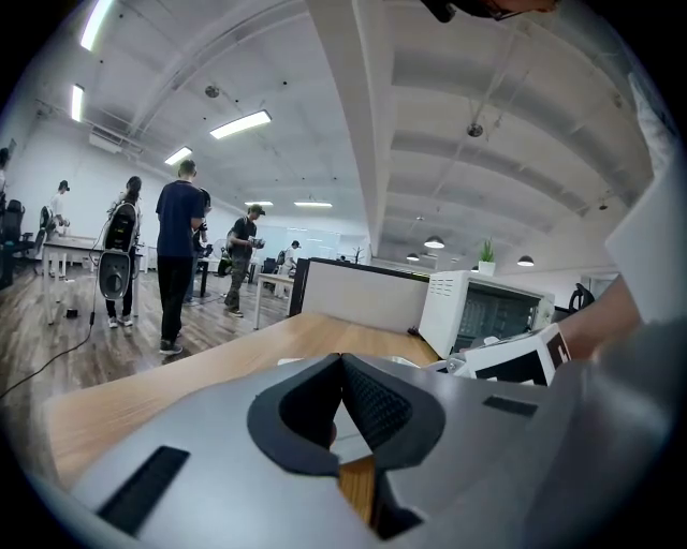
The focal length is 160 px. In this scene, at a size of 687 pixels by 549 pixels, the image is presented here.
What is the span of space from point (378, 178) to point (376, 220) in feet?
3.936

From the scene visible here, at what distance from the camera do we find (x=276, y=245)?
537.8 centimetres

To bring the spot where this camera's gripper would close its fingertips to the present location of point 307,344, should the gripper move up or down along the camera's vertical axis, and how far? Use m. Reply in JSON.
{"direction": "down", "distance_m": 0.121}

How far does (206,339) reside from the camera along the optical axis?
1.342 metres

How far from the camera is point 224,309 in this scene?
227.7cm

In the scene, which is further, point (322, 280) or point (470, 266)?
point (470, 266)

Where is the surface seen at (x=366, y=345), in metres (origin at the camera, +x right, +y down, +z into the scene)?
(0.082, 0.204, 0.448)

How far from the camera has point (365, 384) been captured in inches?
3.07

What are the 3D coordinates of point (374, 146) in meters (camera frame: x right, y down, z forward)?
(0.317, -1.153, 1.195)

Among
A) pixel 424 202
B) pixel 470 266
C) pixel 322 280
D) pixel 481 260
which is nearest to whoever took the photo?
pixel 481 260

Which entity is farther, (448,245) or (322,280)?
(448,245)

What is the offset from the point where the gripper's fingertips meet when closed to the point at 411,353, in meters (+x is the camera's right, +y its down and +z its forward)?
(0.212, 0.179, 0.325)

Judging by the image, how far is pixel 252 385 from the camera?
62 millimetres

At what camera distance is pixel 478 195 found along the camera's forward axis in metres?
2.970

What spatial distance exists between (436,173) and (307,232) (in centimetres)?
405.3

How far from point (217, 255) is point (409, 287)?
18.600ft

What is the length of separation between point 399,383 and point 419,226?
20.210 feet

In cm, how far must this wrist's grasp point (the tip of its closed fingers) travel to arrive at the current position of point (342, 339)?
38.5

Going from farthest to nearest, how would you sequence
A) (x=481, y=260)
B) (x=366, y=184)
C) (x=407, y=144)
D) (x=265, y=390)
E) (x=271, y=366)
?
(x=407, y=144), (x=366, y=184), (x=481, y=260), (x=271, y=366), (x=265, y=390)

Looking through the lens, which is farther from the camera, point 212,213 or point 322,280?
point 212,213

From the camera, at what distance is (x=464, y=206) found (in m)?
3.525

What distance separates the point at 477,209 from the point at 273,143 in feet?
17.487

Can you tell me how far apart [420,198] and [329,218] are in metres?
2.873

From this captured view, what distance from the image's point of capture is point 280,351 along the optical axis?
1.088 feet

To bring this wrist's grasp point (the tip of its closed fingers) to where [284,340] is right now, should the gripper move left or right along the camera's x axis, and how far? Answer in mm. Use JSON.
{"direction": "left", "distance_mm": 143}

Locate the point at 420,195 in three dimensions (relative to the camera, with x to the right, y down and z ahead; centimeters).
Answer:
(216.0, -212.7, 375.9)

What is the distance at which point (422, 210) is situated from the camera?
435.5 centimetres
